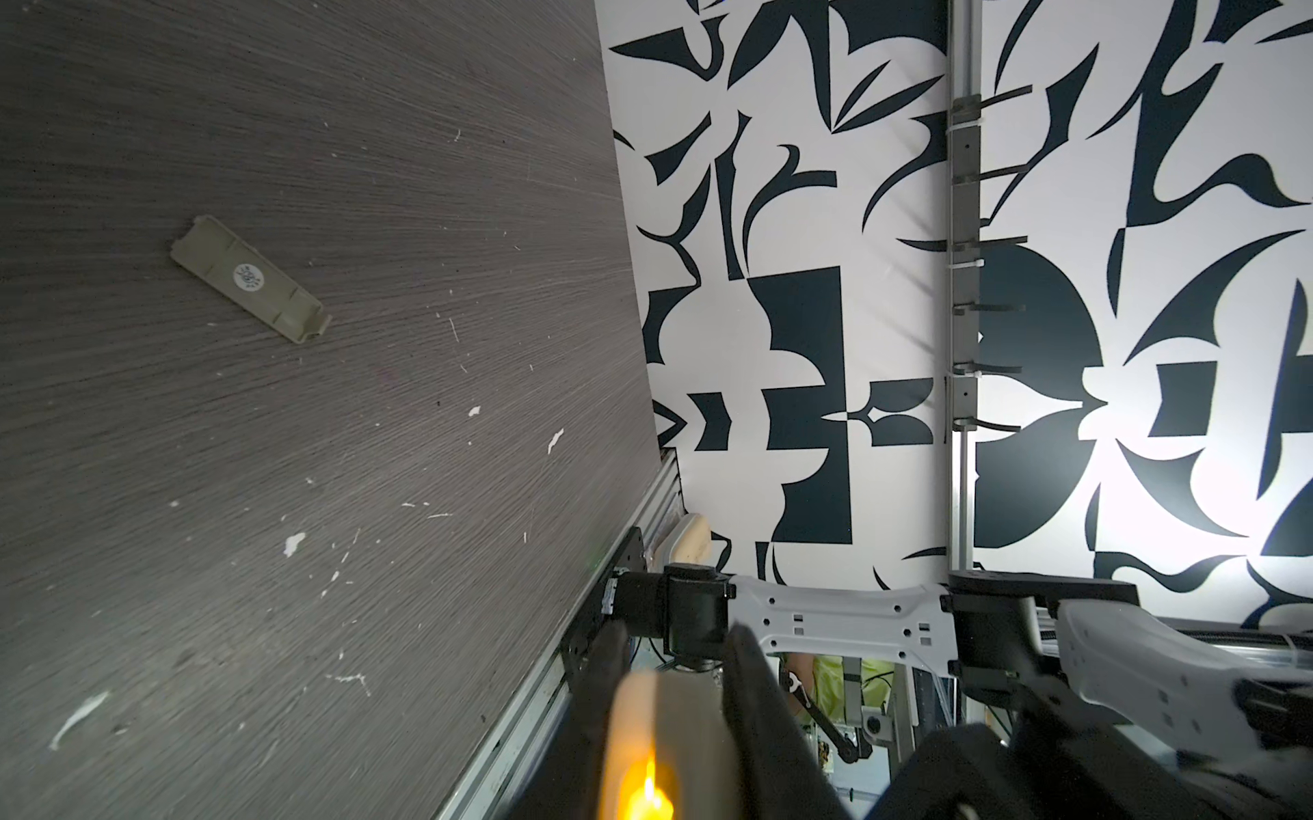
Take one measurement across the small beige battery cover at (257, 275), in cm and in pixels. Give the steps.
Physical size ≈ 2.3 cm
Opposite edges: (236, 302), (269, 261)
Size in pixels = √((269 − 236)² + (302 − 261)²) = 53 px
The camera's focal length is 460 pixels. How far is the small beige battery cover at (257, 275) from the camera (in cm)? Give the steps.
Distance = focal length × physical size ÷ size in pixels = 460 × 2.3 ÷ 53 = 20.0 cm
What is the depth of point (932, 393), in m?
0.670
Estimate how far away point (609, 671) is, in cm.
7.7
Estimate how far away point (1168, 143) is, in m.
0.534
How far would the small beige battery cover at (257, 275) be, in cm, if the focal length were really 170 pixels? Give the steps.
Distance = focal length × physical size ÷ size in pixels = 170 × 2.3 ÷ 53 = 7.4 cm
